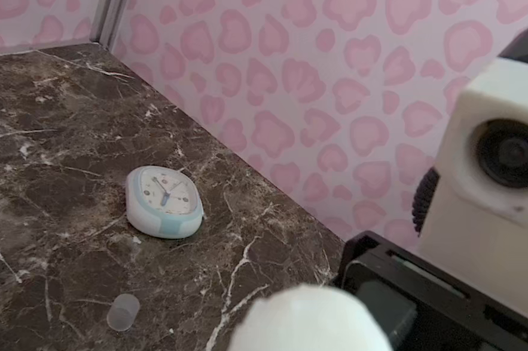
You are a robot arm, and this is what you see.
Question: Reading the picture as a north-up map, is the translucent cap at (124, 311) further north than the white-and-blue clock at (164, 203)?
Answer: no

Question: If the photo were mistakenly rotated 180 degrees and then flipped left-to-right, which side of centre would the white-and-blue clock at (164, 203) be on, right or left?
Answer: left

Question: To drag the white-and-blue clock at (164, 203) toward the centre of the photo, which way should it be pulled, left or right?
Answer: right

